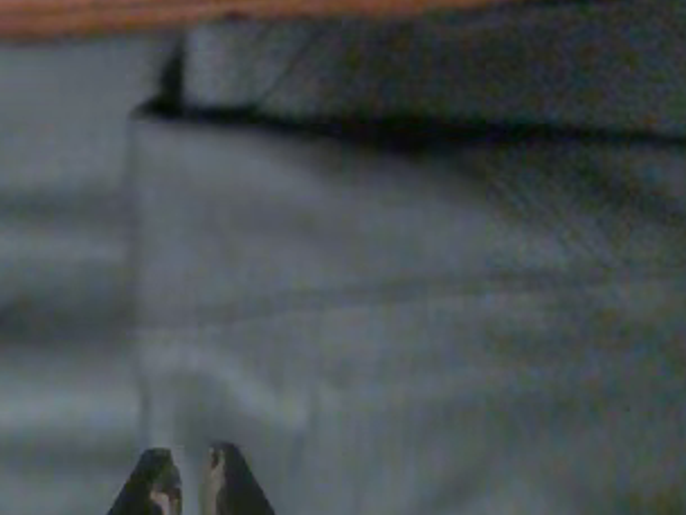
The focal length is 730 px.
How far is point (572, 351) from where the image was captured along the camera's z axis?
0.182m

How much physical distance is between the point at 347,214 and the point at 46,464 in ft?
0.365

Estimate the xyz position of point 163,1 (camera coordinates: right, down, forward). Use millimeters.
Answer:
(-42, -60, 164)

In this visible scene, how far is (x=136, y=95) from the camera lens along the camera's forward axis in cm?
16.7

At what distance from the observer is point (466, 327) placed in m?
0.180

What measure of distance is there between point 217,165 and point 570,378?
9.6 cm

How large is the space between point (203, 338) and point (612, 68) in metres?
0.108

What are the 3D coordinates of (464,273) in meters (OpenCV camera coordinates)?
(0.026, 0.003, 0.175)

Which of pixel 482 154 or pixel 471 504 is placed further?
pixel 471 504

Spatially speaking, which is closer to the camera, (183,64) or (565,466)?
(183,64)

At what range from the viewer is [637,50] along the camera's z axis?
16.2 cm

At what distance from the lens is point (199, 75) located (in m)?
0.164

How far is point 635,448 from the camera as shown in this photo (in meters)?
0.187

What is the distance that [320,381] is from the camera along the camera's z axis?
183 millimetres

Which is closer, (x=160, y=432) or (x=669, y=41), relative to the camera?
(x=669, y=41)

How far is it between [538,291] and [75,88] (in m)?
0.118

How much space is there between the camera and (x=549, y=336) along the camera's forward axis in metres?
0.180

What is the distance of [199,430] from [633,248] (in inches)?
4.31

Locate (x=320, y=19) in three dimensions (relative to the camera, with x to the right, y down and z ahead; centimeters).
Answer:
(-0.5, -5.3, 16.3)

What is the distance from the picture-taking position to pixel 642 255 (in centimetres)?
17.2

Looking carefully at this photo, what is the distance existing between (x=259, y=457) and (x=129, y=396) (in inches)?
1.48
